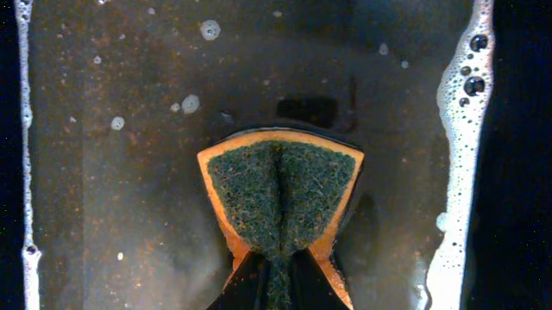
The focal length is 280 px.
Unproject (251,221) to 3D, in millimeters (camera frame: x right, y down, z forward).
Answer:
(-8, 20, 86)

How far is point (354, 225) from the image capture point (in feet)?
0.352

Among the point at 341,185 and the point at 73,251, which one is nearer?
the point at 341,185

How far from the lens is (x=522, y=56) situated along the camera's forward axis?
0.295 feet

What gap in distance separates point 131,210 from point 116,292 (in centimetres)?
3.6

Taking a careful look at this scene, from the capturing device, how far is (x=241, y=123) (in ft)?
0.347

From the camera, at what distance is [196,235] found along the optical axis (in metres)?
0.111

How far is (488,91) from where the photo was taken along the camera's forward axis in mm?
97

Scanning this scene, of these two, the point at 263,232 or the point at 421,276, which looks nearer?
the point at 263,232

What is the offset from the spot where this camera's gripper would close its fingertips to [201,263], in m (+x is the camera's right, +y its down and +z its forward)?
(-0.030, 0.010, 0.017)

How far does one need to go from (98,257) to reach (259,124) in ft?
0.282

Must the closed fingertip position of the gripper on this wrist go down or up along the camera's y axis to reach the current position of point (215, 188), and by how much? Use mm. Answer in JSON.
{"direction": "up", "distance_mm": 23}

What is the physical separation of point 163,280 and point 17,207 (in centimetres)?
6.4

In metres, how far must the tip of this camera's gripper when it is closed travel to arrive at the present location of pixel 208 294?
0.040

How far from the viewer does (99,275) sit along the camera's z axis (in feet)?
0.376

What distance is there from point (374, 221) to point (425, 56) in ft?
0.209

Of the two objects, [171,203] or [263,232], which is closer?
[263,232]

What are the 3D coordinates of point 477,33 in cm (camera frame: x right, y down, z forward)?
(7.0, -4.3, 9.8)

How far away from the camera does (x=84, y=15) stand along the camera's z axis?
10.4 cm

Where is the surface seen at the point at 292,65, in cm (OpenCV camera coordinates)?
(0.5, -3.3, 10.3)

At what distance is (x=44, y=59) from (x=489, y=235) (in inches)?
6.97

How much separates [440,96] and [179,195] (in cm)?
10.5

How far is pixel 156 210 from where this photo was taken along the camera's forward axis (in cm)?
11.1

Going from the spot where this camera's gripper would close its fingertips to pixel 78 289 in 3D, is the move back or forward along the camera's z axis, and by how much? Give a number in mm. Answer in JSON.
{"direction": "forward", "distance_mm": 20}

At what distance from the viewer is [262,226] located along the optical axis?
0.280 feet
